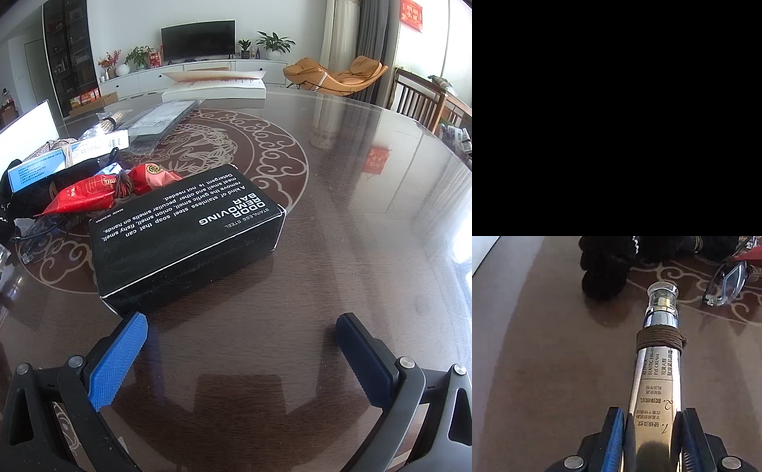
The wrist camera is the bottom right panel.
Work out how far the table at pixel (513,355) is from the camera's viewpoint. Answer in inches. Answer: 6.0 in
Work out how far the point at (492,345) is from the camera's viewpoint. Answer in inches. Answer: 6.2 in
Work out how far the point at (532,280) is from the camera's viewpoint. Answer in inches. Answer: 7.8 in
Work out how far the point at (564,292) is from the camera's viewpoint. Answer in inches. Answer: 7.4 in
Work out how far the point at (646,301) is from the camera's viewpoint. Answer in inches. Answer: 7.1 in
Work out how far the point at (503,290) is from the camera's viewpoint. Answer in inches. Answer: 7.5 in
